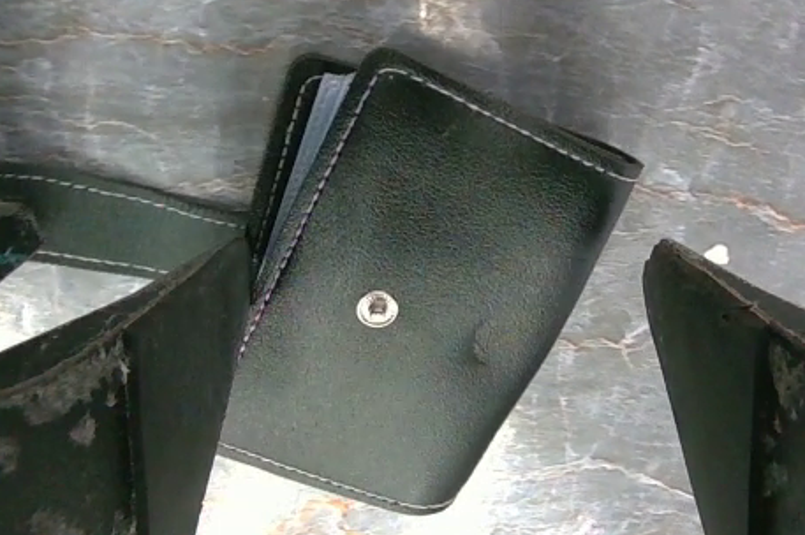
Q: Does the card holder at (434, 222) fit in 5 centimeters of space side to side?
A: no
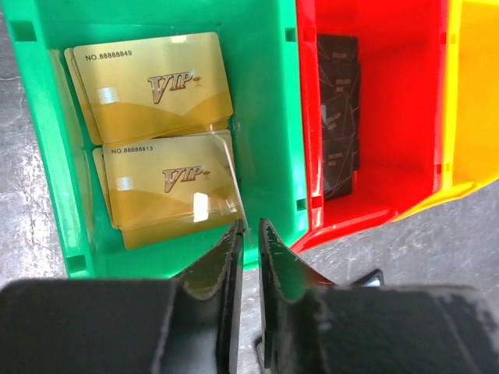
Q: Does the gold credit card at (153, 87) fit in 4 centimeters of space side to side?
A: no
